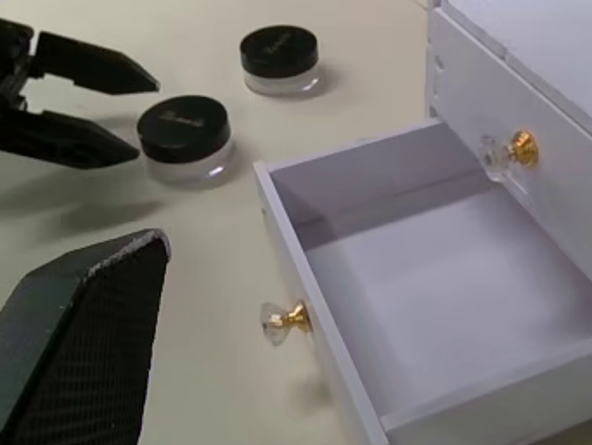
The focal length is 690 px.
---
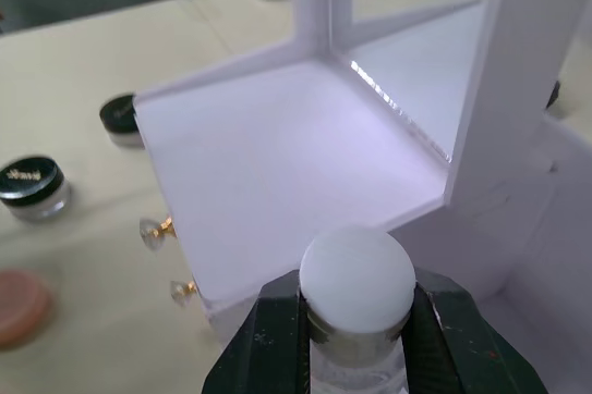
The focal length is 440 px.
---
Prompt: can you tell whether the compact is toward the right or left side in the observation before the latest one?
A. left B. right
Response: A

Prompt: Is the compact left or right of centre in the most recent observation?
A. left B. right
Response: A

